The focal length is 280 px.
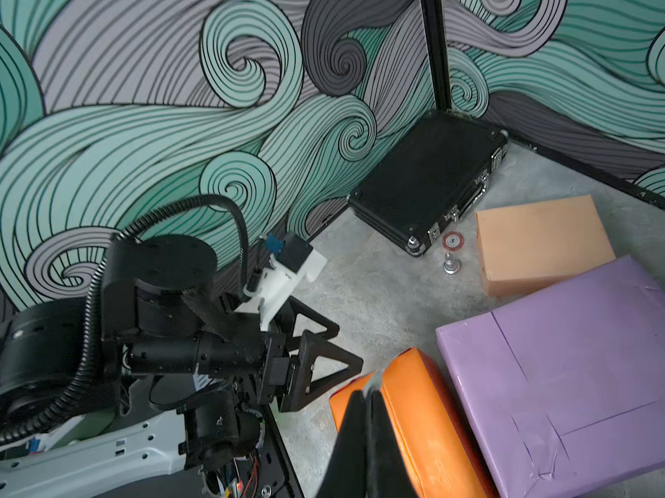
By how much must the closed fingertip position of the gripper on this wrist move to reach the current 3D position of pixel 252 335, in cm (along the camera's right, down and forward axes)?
(-8.2, 2.5, 17.2)

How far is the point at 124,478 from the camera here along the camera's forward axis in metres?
0.36

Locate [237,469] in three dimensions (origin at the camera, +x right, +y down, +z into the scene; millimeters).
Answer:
(-152, 338, 479)

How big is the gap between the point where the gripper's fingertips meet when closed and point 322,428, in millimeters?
436

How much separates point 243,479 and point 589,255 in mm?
618

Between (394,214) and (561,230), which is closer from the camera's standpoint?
(561,230)

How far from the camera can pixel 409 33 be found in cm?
58.4

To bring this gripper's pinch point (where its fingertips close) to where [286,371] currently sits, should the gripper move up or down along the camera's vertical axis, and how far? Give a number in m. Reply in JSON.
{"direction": "down", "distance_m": 0.055}

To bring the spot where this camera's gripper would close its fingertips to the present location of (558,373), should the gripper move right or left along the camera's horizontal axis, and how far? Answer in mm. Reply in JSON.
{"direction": "right", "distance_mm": 224}

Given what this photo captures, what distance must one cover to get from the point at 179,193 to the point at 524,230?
60.0cm

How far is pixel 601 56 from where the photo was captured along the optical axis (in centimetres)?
38.3

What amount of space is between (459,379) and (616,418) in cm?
13.9

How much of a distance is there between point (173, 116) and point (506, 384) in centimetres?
58.5

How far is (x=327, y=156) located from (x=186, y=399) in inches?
19.91

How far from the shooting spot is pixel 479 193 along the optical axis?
0.54 meters

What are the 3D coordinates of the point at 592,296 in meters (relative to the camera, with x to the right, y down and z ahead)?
(0.291, 0.050, 0.285)

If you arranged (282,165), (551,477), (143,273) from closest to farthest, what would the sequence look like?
1. (143,273)
2. (551,477)
3. (282,165)

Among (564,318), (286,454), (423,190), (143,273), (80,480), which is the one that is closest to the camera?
(143,273)

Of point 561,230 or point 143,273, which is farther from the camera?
point 561,230

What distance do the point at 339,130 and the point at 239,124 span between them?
0.22m

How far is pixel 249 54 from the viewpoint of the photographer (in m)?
0.48

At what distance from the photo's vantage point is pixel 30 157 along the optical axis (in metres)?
0.42

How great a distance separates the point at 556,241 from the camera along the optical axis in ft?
1.27

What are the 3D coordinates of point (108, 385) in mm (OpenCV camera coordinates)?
(-169, 97, 232)

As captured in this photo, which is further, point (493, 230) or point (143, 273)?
point (493, 230)

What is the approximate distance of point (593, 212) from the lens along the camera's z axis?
0.39 metres

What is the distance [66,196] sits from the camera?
46.8 centimetres
